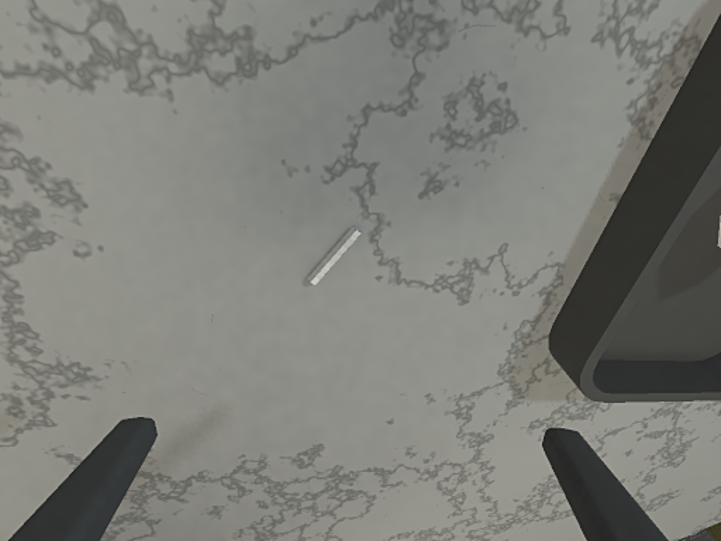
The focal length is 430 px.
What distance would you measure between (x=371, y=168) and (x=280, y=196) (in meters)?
0.039

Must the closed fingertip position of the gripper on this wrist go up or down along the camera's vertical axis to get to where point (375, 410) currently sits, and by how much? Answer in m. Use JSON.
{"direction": "down", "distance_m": 0.046}

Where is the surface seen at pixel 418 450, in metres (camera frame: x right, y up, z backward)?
(0.039, -0.121, -0.293)

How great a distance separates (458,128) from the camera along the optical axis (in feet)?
0.583

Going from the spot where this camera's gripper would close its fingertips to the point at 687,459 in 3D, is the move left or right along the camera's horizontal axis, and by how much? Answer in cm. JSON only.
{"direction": "right", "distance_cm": 29.2}

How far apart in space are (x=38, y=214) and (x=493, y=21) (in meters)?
0.183

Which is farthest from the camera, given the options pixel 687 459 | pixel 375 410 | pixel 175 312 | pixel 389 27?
pixel 687 459

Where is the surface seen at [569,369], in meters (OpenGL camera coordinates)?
(0.117, -0.056, -0.244)

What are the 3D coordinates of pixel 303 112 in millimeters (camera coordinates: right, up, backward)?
(-21, 59, -162)

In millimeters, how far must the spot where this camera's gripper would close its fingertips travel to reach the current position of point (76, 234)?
137

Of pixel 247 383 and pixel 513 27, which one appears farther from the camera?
pixel 247 383

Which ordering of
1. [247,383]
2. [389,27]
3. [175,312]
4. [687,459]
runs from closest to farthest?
[389,27], [175,312], [247,383], [687,459]

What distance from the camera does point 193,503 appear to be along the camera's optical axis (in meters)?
0.273

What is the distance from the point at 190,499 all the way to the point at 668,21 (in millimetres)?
346

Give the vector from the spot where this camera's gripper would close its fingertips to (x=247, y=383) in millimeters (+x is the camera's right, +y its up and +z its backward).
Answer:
(-57, -22, -127)

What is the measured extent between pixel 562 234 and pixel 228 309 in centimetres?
16.8

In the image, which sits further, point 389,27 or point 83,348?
point 83,348

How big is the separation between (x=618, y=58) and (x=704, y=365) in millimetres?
231

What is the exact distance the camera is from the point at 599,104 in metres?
0.185

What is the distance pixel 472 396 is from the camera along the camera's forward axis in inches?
10.77

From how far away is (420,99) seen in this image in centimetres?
16.8

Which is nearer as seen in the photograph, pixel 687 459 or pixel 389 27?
pixel 389 27

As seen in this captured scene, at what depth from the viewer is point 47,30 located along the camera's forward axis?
134mm

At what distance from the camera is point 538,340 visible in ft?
0.846

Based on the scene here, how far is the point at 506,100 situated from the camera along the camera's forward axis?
175 mm

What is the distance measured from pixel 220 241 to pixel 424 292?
10.2 centimetres

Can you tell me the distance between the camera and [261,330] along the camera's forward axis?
212mm
